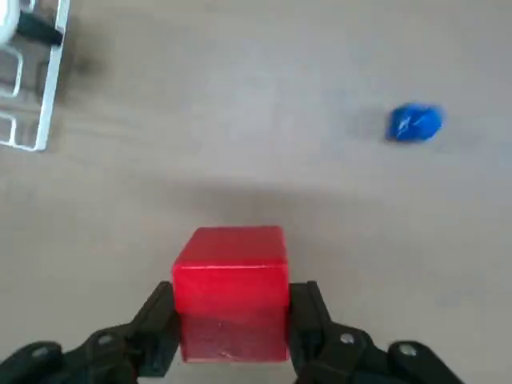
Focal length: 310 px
Q1. If the red wooden cube at [230, 280] shifted slightly left in the frame, would the horizontal distance between the red wooden cube at [230, 280] and the blue wooden cube at [414, 123] shrink?
A1. no

Q2. If they were exactly equal in size, which would fill less of the frame: the red wooden cube at [230, 280] or the blue wooden cube at [414, 123]?
A2. the blue wooden cube

Q3. With image x growing to the right, if the target is the red wooden cube at [230, 280] and the gripper is at the blue wooden cube at [414, 123], is the error (target x minus gripper x) negative or positive?
A3. negative

